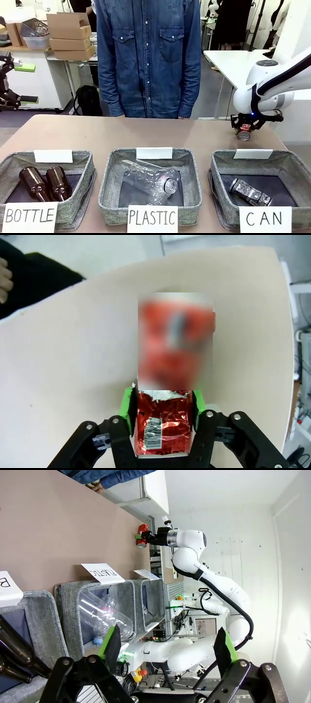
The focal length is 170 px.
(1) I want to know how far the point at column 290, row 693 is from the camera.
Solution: 1.63 m
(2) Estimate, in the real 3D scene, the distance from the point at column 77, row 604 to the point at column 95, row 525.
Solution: 0.33 m
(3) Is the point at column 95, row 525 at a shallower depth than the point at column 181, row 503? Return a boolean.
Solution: True
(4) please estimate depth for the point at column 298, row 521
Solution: 1.43 m
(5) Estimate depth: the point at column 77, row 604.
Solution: 0.34 m
